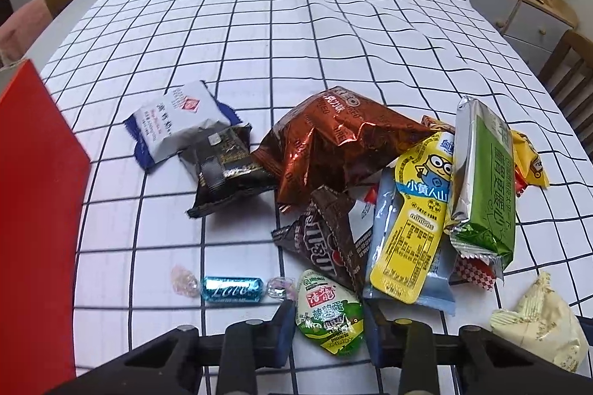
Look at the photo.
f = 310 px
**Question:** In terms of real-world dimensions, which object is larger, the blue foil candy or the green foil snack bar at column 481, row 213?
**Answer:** green foil snack bar

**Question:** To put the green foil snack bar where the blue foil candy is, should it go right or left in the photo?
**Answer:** left

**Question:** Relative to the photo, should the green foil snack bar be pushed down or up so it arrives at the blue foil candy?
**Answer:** down

